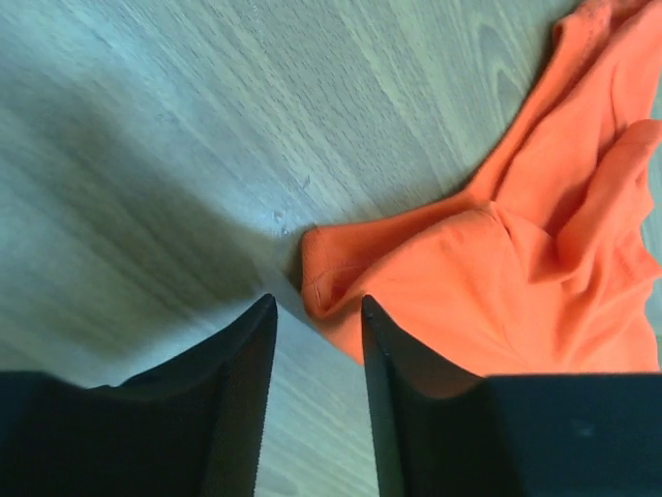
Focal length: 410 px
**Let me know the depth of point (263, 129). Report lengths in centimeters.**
13.9

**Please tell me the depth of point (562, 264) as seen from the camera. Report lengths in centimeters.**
22.1

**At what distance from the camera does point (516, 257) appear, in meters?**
0.202

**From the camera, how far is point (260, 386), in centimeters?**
11.2

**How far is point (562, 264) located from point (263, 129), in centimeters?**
17.7

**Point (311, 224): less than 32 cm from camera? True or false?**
true

